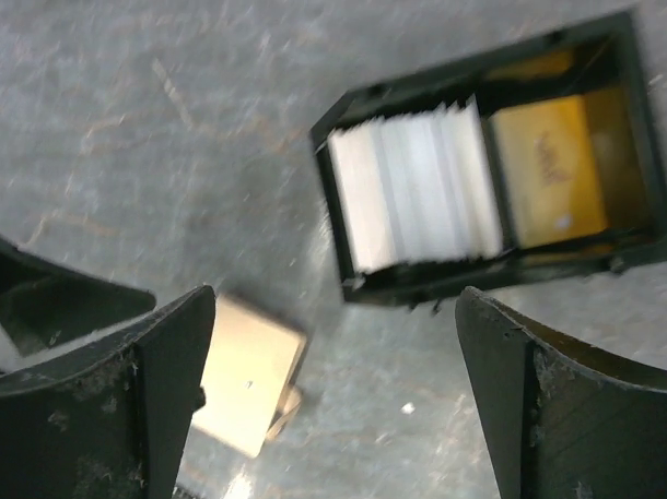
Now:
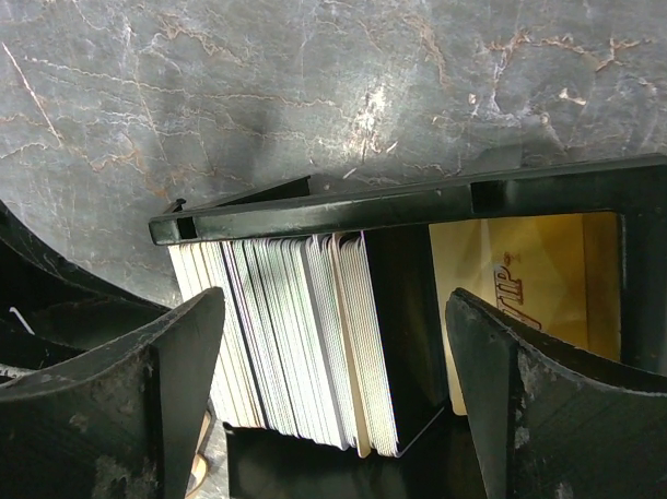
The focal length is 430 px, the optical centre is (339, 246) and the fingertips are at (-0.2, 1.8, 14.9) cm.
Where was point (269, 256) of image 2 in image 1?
[412, 124]
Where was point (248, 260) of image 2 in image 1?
[398, 130]
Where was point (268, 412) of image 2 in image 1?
[404, 242]
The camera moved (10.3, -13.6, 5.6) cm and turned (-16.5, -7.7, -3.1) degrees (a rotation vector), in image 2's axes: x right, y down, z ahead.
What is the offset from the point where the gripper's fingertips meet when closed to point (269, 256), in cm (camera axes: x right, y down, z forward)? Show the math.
In image 1: (412, 124)
Lens distortion: small
Without the rotation = (412, 124) rotated by (16.5, 7.7, 3.1) degrees = (500, -27)
Disparity in y = -27 - 256 = -283 px
Pixels from centre = -27 - 246 = -273 px
Depth = (focal length * move down - pixels from centre * move ahead) / disparity = (430 * (-13.6) - (-273) * 5.6) / (-283) = (-5848 - (-1528.8)) / (-283) = -4319.2 / (-283) = 15.3 cm
Right of the camera = (x - centre x) * depth / focal length = (269 - 339) * 15.3 / 430 = -2.5 cm
Down from the camera = (y - centre y) * depth / focal length = (256 - 246) * 15.3 / 430 = 0.4 cm
Offset = (right, down, depth) - fingertips = (-2.5, 0.4, 15.3) - (-0.2, 1.8, 14.9) = (-2.3, -1.4, 0.4) cm
If I closed now, would that point be between the fingertips? maybe
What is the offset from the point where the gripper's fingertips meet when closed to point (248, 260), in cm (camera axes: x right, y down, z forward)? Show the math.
In image 1: (398, 130)
Lens distortion: small
Without the rotation = (398, 130) rotated by (16.5, 7.7, 3.1) degrees = (482, -19)
Disparity in y = -19 - 260 = -279 px
Pixels from centre = -19 - 246 = -265 px
Depth = (focal length * move down - pixels from centre * move ahead) / disparity = (430 * (-13.6) - (-265) * 5.6) / (-279) = (-5848 - (-1484)) / (-279) = -4364 / (-279) = 15.6 cm
Right of the camera = (x - centre x) * depth / focal length = (248 - 339) * 15.6 / 430 = -3.3 cm
Down from the camera = (y - centre y) * depth / focal length = (260 - 246) * 15.6 / 430 = 0.5 cm
Offset = (right, down, depth) - fingertips = (-3.3, 0.5, 15.6) - (-0.2, 1.8, 14.9) = (-3.1, -1.3, 0.7) cm
If I closed now, would that point be between the fingertips? maybe
